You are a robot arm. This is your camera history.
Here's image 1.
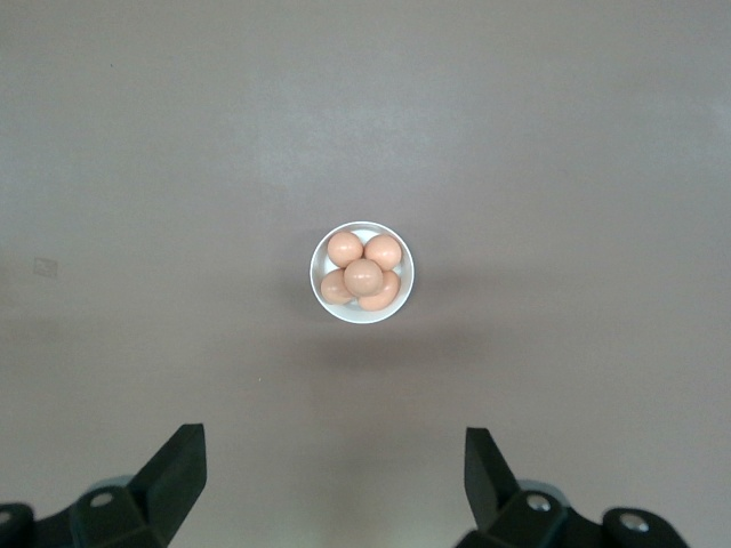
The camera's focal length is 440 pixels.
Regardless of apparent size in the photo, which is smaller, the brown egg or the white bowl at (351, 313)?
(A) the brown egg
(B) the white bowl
A
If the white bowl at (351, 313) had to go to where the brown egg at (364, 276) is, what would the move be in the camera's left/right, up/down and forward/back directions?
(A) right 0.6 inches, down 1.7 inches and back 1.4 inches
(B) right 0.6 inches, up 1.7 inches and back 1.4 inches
B
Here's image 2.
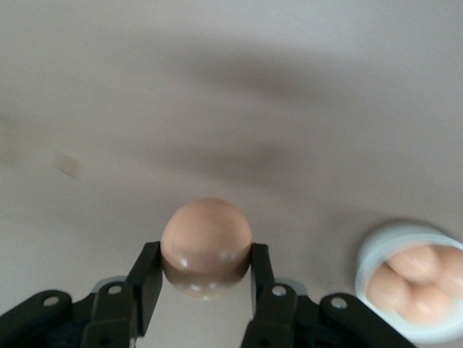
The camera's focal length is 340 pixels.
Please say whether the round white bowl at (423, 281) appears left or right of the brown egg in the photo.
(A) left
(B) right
B
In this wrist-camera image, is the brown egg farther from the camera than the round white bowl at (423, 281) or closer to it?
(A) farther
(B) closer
B
